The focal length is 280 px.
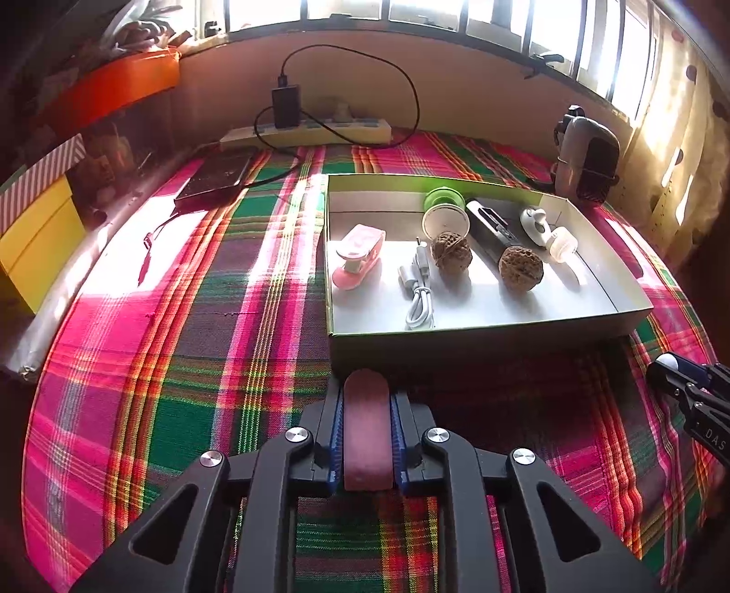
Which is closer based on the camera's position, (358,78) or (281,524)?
(281,524)

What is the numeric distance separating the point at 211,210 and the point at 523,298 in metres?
0.273

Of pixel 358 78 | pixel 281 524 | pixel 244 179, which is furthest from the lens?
pixel 358 78

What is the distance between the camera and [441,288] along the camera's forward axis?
172mm

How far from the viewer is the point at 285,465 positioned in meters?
0.065

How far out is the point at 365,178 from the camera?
199mm

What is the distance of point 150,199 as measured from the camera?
0.254 meters

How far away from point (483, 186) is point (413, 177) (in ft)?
0.211

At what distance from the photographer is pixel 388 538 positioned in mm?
85

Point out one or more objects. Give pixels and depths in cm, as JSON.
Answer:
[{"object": "dusty-pink bar", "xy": [367, 434], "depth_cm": 9.4}, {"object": "plaid-covered desk", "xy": [183, 319], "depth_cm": 14.9}]

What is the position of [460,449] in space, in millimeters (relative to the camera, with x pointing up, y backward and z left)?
(-41, -72, -28)

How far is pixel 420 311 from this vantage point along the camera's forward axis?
156mm

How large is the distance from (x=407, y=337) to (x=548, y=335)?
80 millimetres

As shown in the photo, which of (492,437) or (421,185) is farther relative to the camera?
(421,185)

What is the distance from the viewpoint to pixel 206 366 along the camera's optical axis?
0.429ft

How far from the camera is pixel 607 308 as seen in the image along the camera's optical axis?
6.79 inches

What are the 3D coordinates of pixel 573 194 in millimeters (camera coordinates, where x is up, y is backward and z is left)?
(157, -279, -281)

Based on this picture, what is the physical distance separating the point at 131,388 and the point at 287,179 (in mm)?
246
